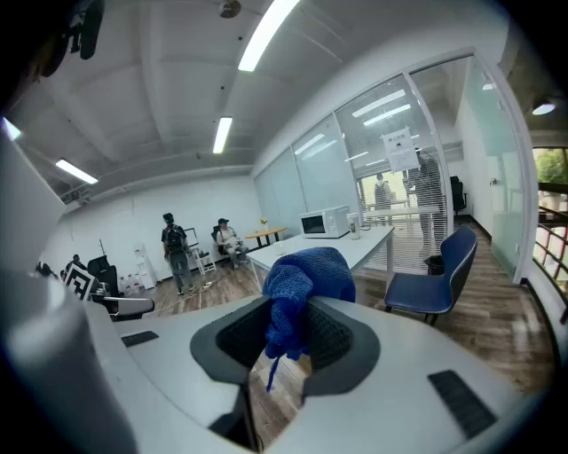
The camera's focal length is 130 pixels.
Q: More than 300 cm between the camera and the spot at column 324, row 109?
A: No
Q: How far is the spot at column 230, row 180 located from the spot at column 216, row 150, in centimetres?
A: 120.2 cm
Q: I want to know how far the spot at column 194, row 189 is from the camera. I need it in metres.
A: 3.125 m
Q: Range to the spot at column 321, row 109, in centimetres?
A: 163.7 cm
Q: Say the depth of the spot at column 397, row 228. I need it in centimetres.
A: 135.8 cm
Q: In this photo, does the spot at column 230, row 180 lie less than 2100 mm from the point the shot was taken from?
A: No
